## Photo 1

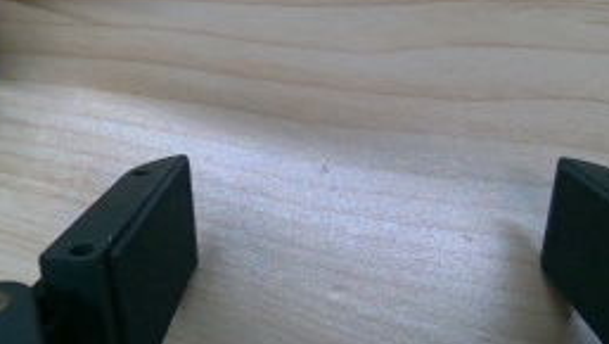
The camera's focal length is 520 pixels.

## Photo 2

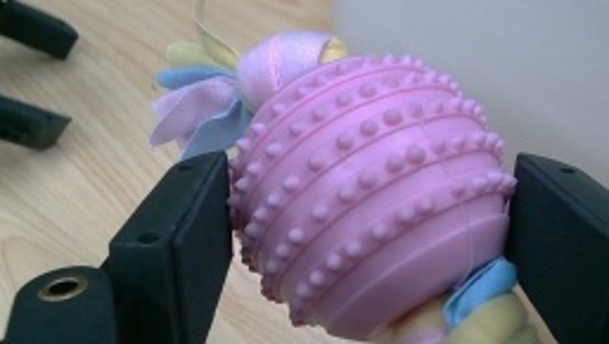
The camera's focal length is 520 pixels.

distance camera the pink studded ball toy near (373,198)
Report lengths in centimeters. 8.3 cm or so.
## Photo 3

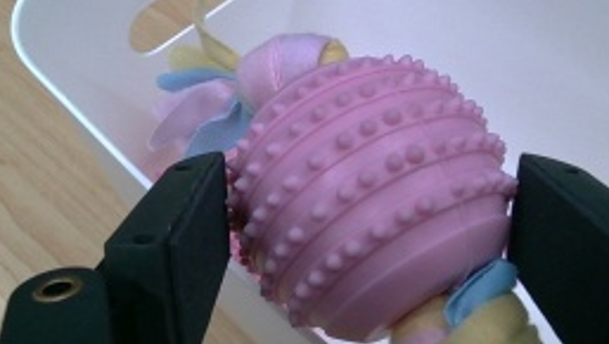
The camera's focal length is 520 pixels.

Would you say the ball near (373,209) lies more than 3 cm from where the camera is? yes
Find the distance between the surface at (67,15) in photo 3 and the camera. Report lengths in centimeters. It's roughly 18.7 cm from the lens.
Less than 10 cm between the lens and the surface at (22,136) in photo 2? no
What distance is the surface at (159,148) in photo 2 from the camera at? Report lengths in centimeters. Roughly 27.7 cm.
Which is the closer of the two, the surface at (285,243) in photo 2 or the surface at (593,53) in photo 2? The surface at (285,243) in photo 2 is closer to the camera.
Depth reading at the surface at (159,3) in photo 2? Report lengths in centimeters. Estimated at 35.1 cm.
